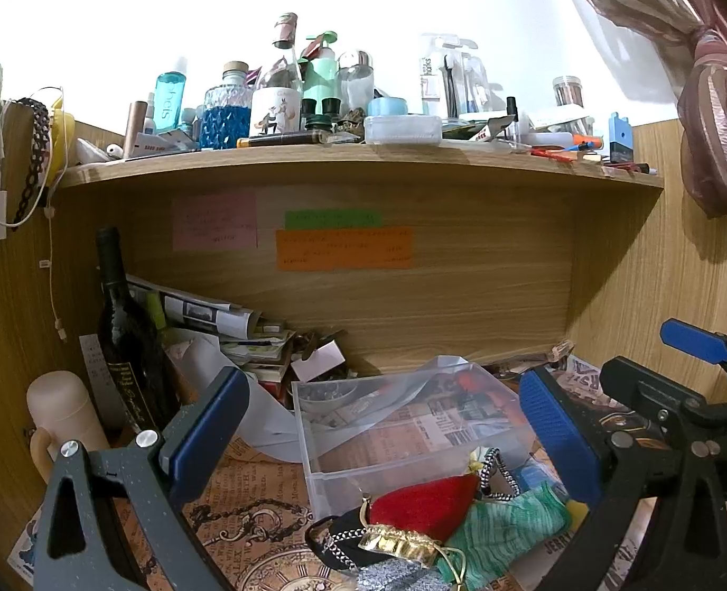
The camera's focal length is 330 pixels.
depth from camera for the surface at <245, 352>
Measure in cm.
38.2cm
Pick the nearer of the surface at <530, 336> and the surface at <207, 265>.
The surface at <207, 265>
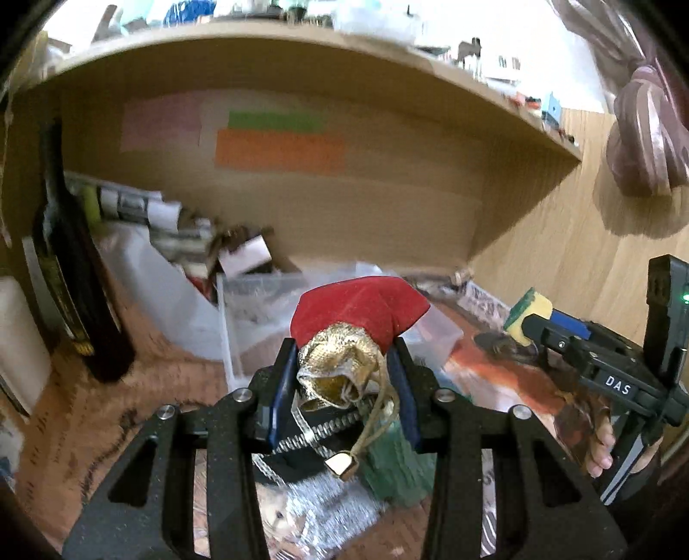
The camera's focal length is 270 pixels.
depth from camera for the surface at <458, 114>
Measure in cm.
29.5cm
Pick the nearer of the surface at <491, 281> and the surface at <544, 235>.
The surface at <544, 235>
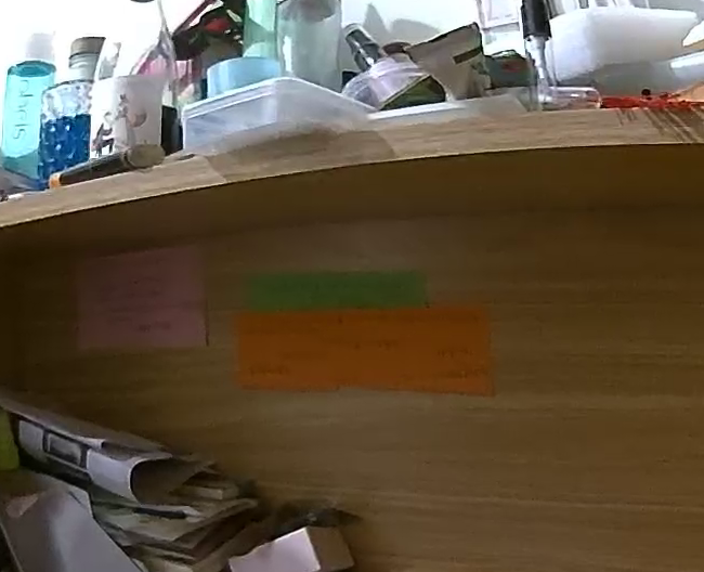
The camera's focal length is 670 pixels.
depth from camera for the surface at <250, 544>
Measure in cm.
45.9cm
Pick the nearer of the surface at <188, 124> and the surface at <193, 475>.
The surface at <188, 124>
